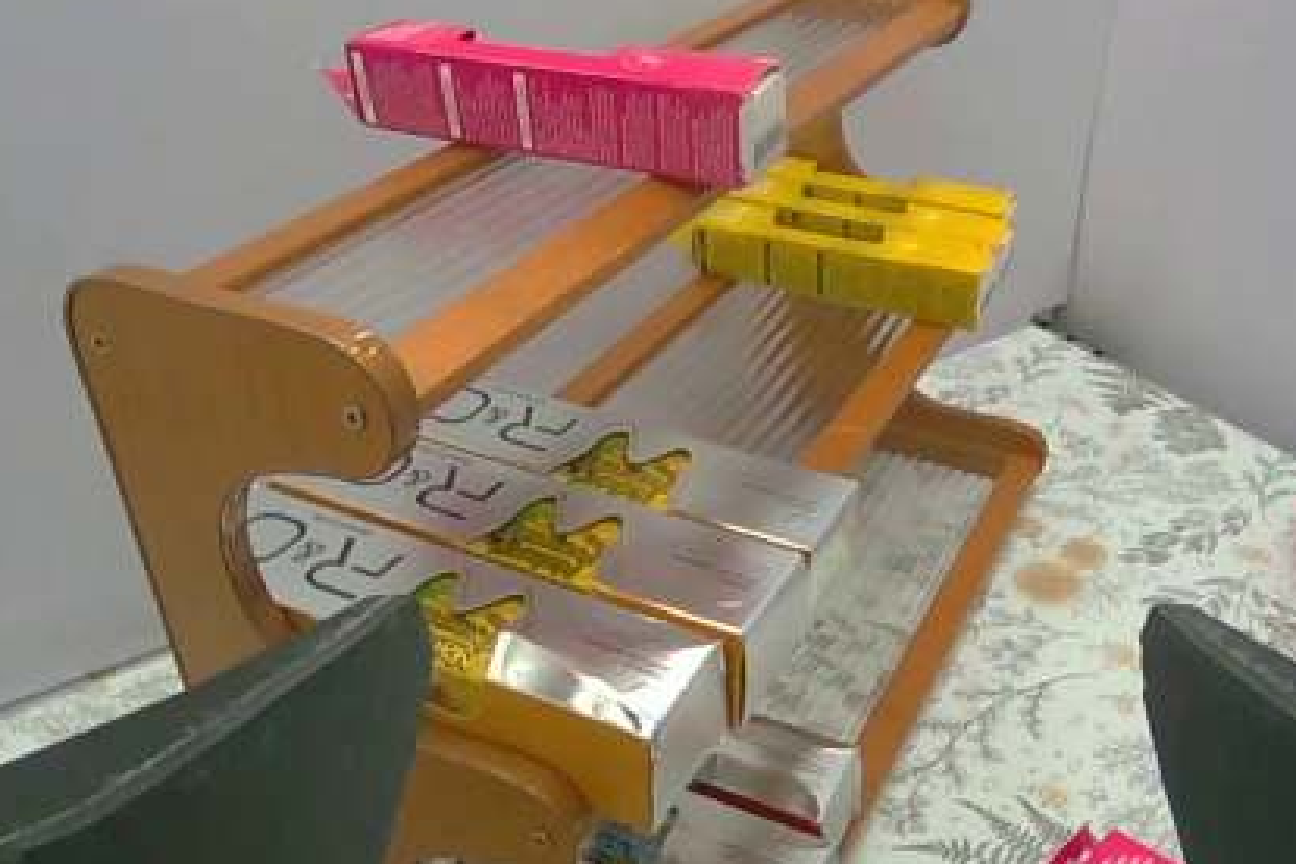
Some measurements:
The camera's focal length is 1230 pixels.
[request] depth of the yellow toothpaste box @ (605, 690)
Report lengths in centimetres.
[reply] Approximately 34.8 centimetres.
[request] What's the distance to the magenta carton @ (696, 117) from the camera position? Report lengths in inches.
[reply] Approximately 15.9 inches.
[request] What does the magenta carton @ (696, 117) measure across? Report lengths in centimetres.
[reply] Approximately 3.5 centimetres.
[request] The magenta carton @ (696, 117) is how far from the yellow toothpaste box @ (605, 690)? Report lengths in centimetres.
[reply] Approximately 18.9 centimetres.
